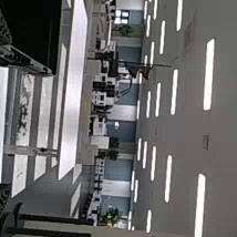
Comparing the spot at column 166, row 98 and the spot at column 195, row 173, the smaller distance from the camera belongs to the spot at column 195, row 173.
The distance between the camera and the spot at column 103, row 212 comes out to 1189 cm.
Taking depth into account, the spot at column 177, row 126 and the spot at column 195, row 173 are 175 cm apart.
